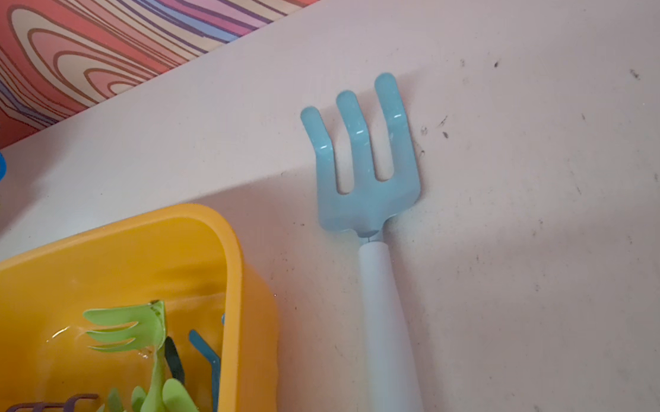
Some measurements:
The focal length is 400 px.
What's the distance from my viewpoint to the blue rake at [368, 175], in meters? About 0.257 metres
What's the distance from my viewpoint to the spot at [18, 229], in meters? About 0.407 metres
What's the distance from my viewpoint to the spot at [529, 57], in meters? About 0.269 metres
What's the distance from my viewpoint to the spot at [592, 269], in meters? About 0.188 metres
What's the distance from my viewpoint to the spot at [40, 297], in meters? About 0.280 metres
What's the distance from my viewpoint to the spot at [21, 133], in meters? About 0.545 metres
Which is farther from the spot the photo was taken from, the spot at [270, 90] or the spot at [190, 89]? The spot at [190, 89]
